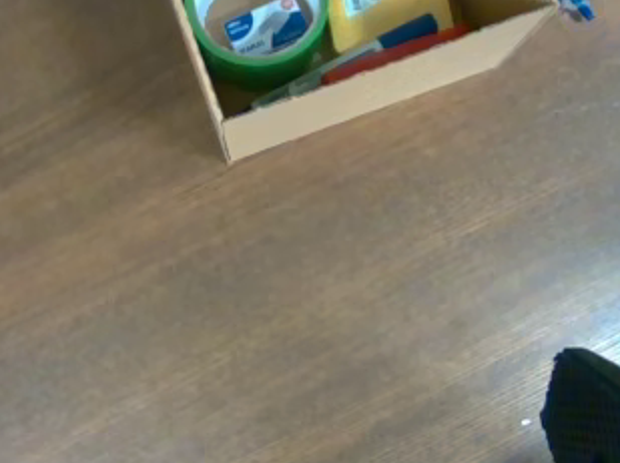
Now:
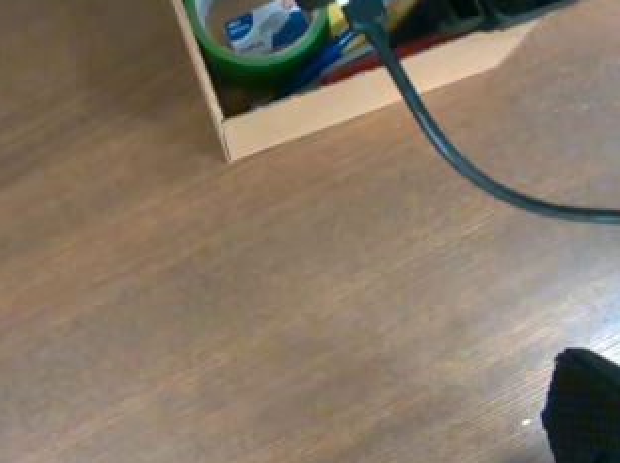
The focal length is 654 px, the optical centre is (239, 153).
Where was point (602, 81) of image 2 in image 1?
[603, 81]
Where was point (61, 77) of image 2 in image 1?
[61, 77]
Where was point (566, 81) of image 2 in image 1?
[567, 81]
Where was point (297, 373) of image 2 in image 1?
[298, 373]
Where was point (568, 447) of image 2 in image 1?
on the gripper
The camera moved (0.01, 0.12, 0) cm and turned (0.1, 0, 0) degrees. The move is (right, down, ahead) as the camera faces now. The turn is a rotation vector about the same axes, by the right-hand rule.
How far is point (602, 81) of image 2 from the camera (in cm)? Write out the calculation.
In image 1: (603, 81)
Lens distortion: small
Corrected for the turn = (603, 81) rotated by (-0.1, 0, 0) degrees = (603, 82)
Shift in x = 603 - 602 = 1 px, too small to triangulate
Estimated depth ~ 43.1 cm
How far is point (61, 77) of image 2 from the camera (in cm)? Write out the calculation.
In image 1: (61, 77)
Lens distortion: small
Corrected for the turn = (61, 77) rotated by (-0.1, 0, 0) degrees = (61, 78)
Shift in y = 78 - 77 = 1 px, too small to triangulate
Estimated depth ~ 45.2 cm
